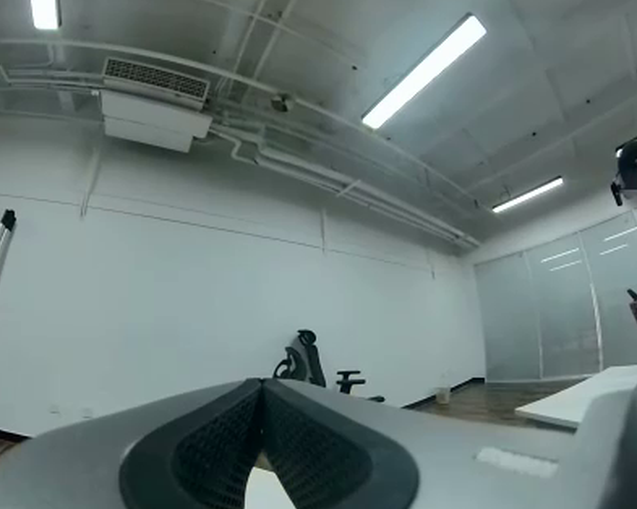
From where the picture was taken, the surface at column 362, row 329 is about 42.9 ft away.
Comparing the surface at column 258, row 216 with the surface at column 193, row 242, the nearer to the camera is the surface at column 193, row 242.
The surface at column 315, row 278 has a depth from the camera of 40.6 ft.
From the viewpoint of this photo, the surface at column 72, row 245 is 21.4 ft away.
